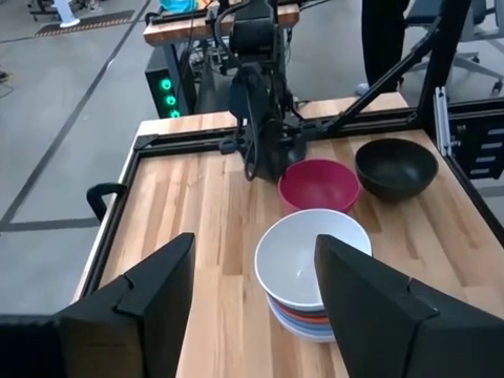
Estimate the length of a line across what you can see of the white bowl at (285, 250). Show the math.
Actual span ≈ 15.1 cm
Edges: (272, 295), (345, 214)
Span in pixels = √((345 − 272)² + (295 − 214)²) = 109 px
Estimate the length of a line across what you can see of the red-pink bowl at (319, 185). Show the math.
Actual span ≈ 15.1 cm
Edges: (278, 188), (359, 185)
Span in pixels = √((359 − 278)² + (188 − 185)²) = 81 px
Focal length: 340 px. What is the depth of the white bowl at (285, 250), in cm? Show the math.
Depth = focal length × actual span / span in pixels = 340 × 15.1 / 109 = 47.1 cm
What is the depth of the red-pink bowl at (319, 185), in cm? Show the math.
Depth = focal length × actual span / span in pixels = 340 × 15.1 / 81 = 63.4 cm
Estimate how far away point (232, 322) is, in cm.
55.5
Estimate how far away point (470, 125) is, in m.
0.825
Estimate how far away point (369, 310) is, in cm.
7.5
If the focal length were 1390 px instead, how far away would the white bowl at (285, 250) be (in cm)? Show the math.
Depth = focal length × actual span / span in pixels = 1390 × 15.1 / 109 = 192.6 cm
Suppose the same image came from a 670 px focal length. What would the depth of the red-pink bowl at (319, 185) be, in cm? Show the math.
Depth = focal length × actual span / span in pixels = 670 × 15.1 / 81 = 124.9 cm
